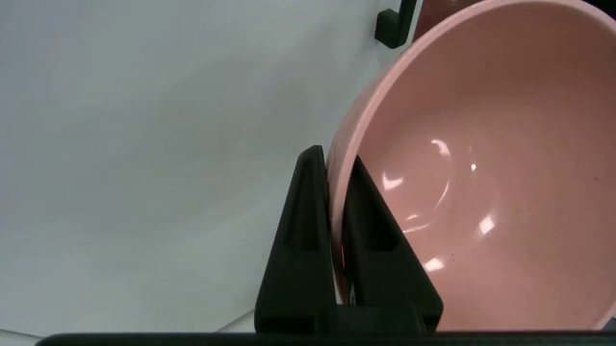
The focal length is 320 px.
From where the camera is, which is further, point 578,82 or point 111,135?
point 111,135

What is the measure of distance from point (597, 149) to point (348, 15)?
6.03 inches

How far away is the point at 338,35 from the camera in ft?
0.702

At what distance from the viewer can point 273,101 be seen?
22.4 centimetres

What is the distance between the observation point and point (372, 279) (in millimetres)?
71

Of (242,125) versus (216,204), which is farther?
(216,204)

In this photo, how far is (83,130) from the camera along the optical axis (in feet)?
0.547

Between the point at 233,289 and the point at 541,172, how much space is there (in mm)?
367

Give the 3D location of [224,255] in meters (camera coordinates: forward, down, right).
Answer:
(0.340, 0.081, -0.090)

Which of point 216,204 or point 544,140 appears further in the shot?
point 216,204

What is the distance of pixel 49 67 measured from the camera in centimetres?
13.9

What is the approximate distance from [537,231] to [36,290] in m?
0.326

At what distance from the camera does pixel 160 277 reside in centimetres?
30.3

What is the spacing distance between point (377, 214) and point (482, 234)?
0.113 meters

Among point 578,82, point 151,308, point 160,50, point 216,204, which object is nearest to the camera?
point 578,82

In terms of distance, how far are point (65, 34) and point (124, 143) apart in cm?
6.6

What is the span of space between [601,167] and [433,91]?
83 millimetres

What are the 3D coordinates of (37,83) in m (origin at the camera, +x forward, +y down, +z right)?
(0.141, -0.043, -0.121)

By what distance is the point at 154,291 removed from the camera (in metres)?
0.316

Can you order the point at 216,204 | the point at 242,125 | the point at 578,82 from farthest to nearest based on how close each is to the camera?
1. the point at 216,204
2. the point at 242,125
3. the point at 578,82

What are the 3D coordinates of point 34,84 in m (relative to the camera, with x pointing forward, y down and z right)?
(0.141, -0.043, -0.122)

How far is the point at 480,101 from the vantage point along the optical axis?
0.489 ft

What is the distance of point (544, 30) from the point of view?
110 millimetres
